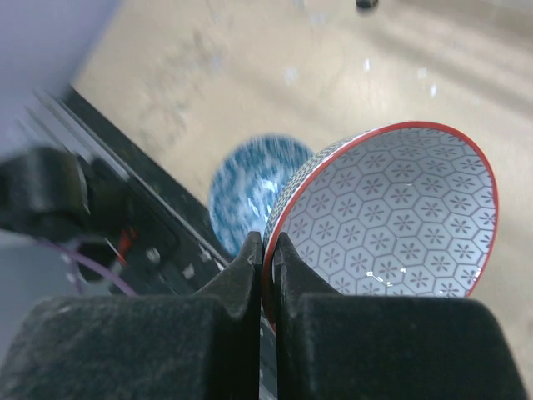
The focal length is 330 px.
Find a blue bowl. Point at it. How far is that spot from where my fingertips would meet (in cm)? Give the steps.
Where the fingertips would meet: at (269, 239), depth ≈ 15.0 cm
Blue bowl: at (254, 174), depth ≈ 33.9 cm
Forward = object depth - fingertip depth = 33.9 - 15.0 = 18.9 cm
Right of the fingertips ≈ -1.7 cm
Down from the fingertips ≈ -4.7 cm
Straight-line distance = √(forward² + right² + down²) = √(18.9² + (-1.7)² + (-4.7)²) = 19.5 cm
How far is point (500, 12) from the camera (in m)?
0.294
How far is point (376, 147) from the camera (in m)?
0.151
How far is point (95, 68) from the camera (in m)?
0.510
